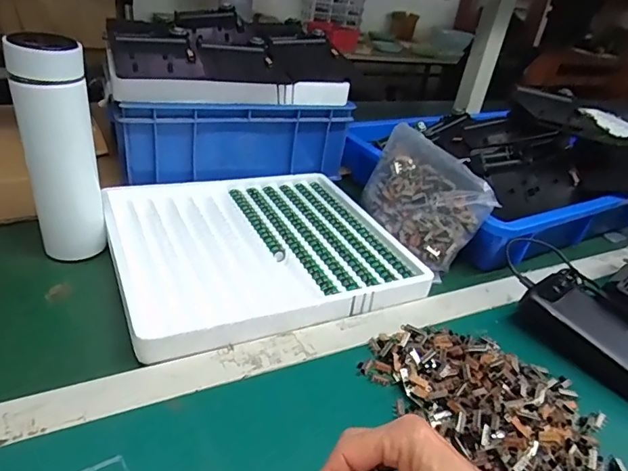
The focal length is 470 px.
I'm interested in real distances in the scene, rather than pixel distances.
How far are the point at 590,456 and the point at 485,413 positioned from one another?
0.086m

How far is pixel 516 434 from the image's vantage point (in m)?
0.352

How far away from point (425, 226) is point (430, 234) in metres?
0.012

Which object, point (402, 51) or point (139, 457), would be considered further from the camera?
point (402, 51)

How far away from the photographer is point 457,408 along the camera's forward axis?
37.5 centimetres

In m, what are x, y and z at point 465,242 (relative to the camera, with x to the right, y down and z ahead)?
(0.185, 0.009, 0.574)

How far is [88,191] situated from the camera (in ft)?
1.658

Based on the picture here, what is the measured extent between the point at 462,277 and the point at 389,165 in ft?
0.580

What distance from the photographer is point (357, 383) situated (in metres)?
0.409

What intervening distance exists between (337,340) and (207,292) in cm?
14.3

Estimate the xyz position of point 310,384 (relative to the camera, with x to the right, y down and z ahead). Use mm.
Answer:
(-3, 128, 405)

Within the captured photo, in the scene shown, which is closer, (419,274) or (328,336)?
(328,336)

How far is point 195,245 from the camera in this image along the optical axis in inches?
21.49

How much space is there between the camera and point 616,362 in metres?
0.433

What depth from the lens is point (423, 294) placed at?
0.534 meters

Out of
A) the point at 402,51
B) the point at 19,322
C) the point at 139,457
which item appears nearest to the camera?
the point at 139,457

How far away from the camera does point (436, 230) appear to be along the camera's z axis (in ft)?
1.860

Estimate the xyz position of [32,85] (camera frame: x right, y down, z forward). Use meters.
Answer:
(-0.259, -0.138, 0.433)

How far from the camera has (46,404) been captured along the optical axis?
1.160ft

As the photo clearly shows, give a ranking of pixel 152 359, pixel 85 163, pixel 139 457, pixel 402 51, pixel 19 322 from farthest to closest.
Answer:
pixel 402 51, pixel 85 163, pixel 19 322, pixel 152 359, pixel 139 457

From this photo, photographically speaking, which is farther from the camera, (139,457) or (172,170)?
(172,170)

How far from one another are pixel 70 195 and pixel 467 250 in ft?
1.514

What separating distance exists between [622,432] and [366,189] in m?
0.406
